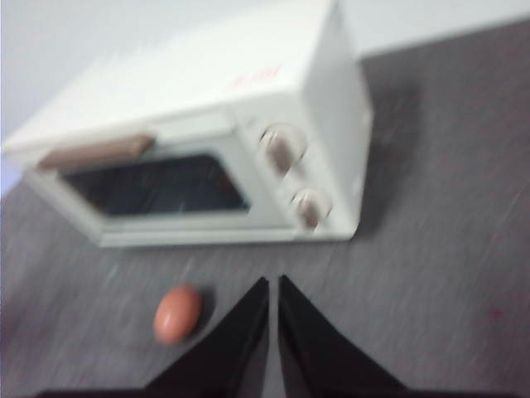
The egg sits 0.379 meters from the camera.
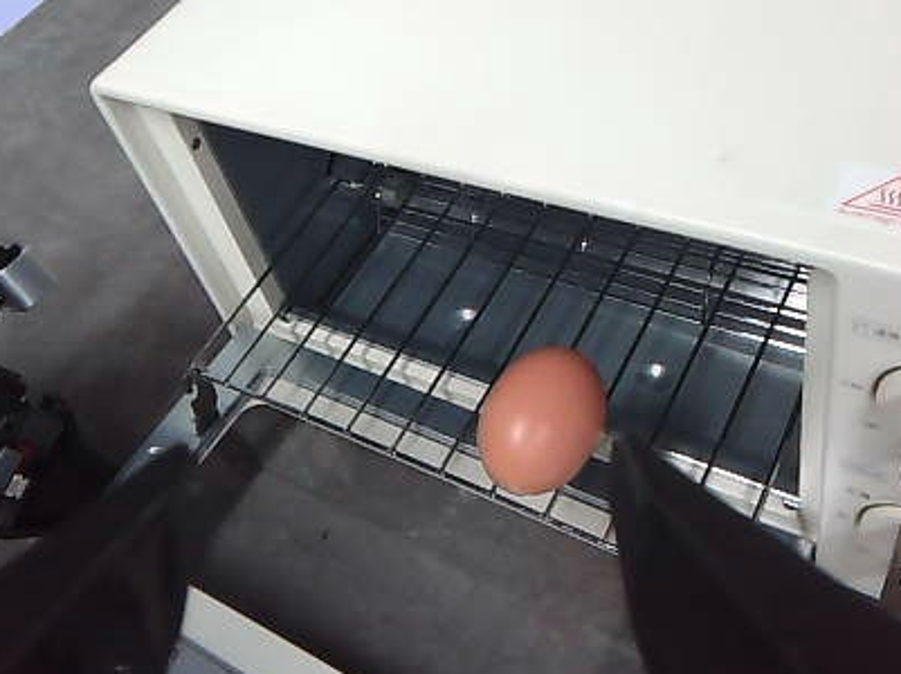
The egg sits 0.369 meters from the camera.
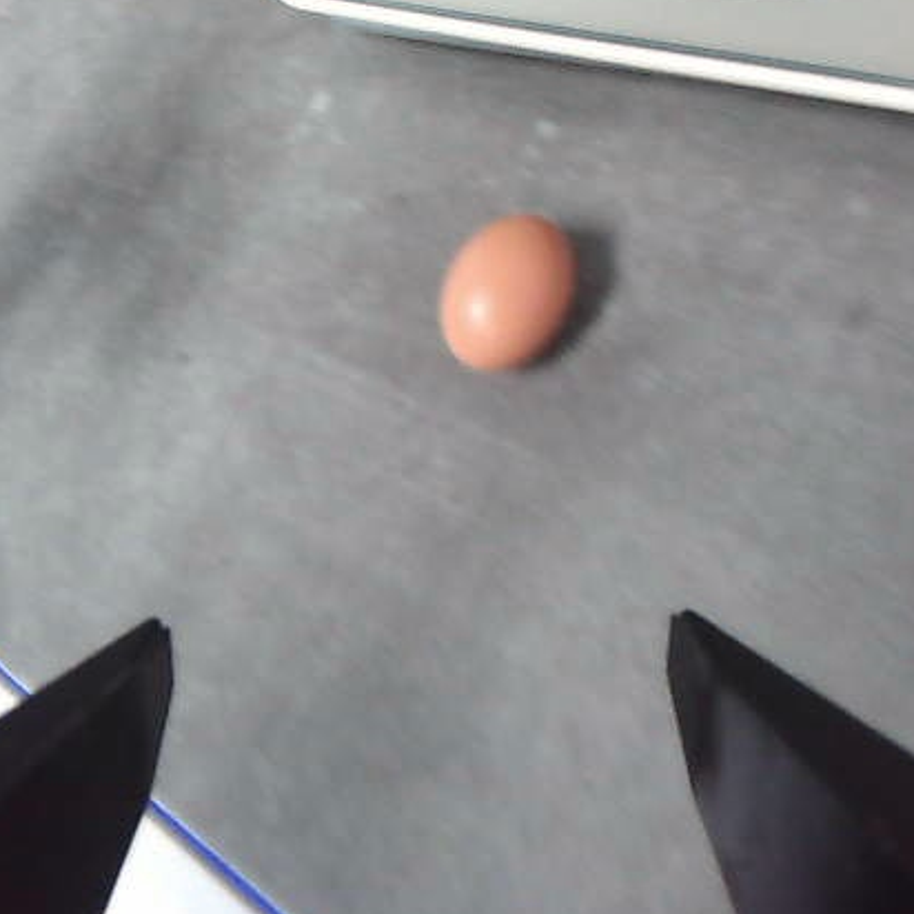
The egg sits 0.344 meters from the camera.
